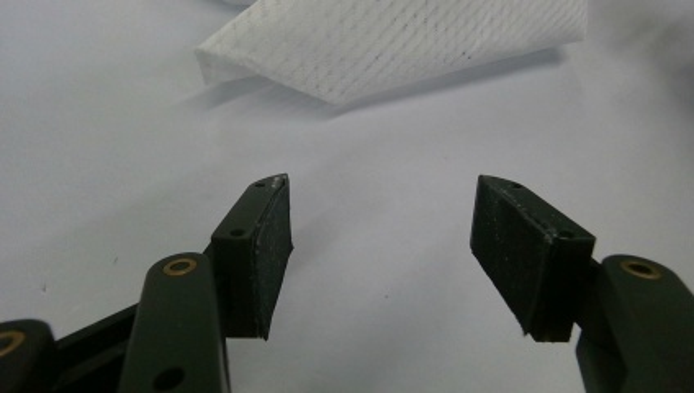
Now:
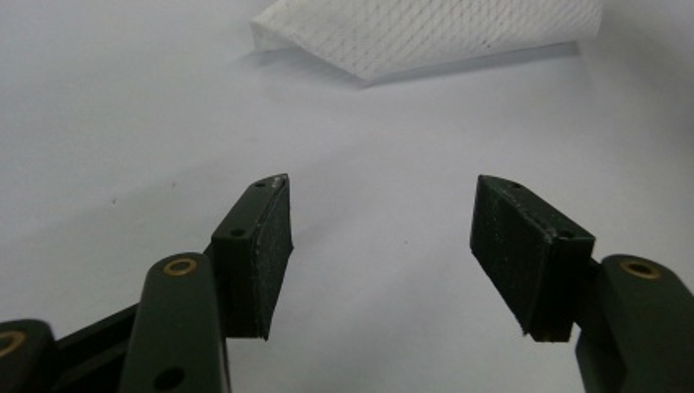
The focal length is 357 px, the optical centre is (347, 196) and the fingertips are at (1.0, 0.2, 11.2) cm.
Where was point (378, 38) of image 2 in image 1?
[343, 56]
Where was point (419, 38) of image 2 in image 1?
[390, 53]
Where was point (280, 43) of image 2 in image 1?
[232, 72]
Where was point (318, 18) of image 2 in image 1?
[271, 38]
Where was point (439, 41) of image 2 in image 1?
[413, 55]
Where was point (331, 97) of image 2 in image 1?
[296, 130]
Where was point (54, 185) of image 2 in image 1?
out of view
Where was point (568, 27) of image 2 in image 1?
[554, 30]
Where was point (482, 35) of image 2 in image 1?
[460, 46]
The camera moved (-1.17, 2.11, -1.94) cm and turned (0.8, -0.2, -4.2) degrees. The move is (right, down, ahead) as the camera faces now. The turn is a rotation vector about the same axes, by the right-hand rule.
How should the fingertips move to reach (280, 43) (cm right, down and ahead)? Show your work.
Same point in image 1: (232, 72)
Lens distortion: small
With the camera's turn undone = (232, 72) rotated by (-0.8, 0.2, 4.2) degrees = (243, 70)
Shift in x = 243 - 280 = -37 px
Pixels from centre = 243 - 347 = -104 px
Depth = (focal length · move right - pixels from centre · move ahead) / shift = (357 · (-1.17) - (-104) · (-1.94)) / (-37) = (-417.69 - 201.76) / (-37) = -619.45 / (-37) = 16.7 cm
Right of the camera = (x - centre x) · depth / focal length = (280 - 347) · 16.7 / 357 = -3.1 cm
Down from the camera = (y - centre y) · depth / focal length = (43 - 196) · 16.7 / 357 = -7.2 cm
Offset = (right, down, depth) - fingertips = (-3.1, -7.2, 16.7) - (1.0, 0.2, 11.2) = (-4.1, -7.4, 5.5) cm
If I closed now, would that point be between the fingertips? no
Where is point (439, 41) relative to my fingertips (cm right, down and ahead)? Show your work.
Same point in image 1: (413, 55)
Lens distortion: small
With the camera's turn undone = (413, 55) rotated by (-0.8, 0.2, 4.2) degrees = (424, 66)
Shift in y = 66 - 41 = 25 px
Pixels from centre = 66 - 196 = -130 px
Depth = (focal length · move down - pixels from centre · move ahead) / shift = (357 · 2.11 - (-130) · (-1.94)) / 25 = (753.27 - 252.2) / 25 = 501.07 / 25 = 20.0 cm
Right of the camera = (x - centre x) · depth / focal length = (439 - 347) · 20.0 / 357 = 5.2 cm
Down from the camera = (y - centre y) · depth / focal length = (41 - 196) · 20.0 / 357 = -8.7 cm
Offset = (right, down, depth) - fingertips = (5.2, -8.7, 20.0) - (1.0, 0.2, 11.2) = (4.2, -8.9, 8.8) cm
If I closed now, would that point be between the fingertips? no
